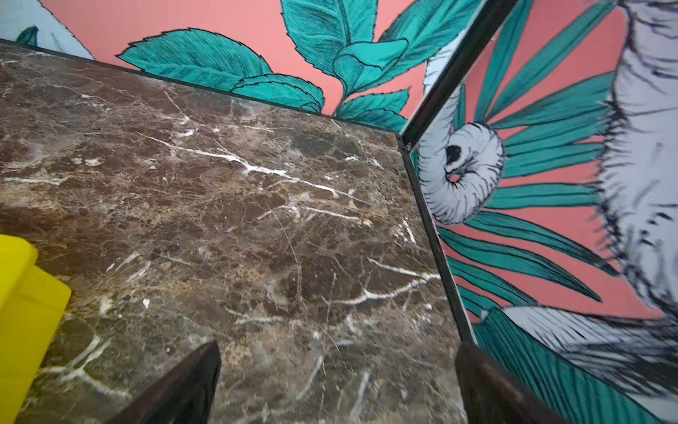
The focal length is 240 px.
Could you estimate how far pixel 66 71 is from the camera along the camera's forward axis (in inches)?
12.72

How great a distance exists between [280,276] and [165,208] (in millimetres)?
152

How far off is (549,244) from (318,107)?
0.428m

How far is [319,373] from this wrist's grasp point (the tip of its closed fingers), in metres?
0.178

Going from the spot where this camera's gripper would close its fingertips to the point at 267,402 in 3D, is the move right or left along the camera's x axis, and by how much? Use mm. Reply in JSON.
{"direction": "left", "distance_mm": 62}

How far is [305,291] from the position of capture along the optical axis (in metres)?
0.279

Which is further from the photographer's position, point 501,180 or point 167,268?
point 501,180

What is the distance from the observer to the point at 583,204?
26.2cm

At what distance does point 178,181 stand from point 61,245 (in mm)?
117

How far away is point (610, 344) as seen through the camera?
0.234 metres

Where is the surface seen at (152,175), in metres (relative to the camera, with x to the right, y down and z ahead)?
(-0.224, -0.049, 0.290)

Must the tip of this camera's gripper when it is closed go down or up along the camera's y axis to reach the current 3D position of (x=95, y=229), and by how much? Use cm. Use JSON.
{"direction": "up", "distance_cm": 4.1}

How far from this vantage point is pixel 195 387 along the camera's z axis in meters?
0.080

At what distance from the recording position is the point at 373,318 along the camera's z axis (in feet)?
0.949

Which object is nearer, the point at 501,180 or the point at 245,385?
the point at 245,385

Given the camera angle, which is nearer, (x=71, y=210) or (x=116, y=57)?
(x=71, y=210)

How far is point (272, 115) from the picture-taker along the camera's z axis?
408mm

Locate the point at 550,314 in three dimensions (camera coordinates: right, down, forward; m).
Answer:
(0.256, 0.108, 0.284)

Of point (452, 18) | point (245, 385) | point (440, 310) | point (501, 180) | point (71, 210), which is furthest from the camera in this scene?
point (452, 18)

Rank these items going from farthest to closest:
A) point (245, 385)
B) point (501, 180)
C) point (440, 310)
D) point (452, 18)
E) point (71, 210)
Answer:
point (452, 18), point (501, 180), point (440, 310), point (71, 210), point (245, 385)

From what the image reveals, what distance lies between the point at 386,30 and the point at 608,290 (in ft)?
1.420

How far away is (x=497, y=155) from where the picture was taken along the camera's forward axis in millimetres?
363

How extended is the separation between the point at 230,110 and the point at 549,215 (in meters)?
0.471

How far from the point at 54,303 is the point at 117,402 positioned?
0.291 ft

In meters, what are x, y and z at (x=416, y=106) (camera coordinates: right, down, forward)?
(0.171, -0.223, 0.508)

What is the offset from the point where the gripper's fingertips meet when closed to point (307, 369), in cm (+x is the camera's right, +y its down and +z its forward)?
(-2.8, 9.2, 14.6)

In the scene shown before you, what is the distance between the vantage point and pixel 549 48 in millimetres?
306
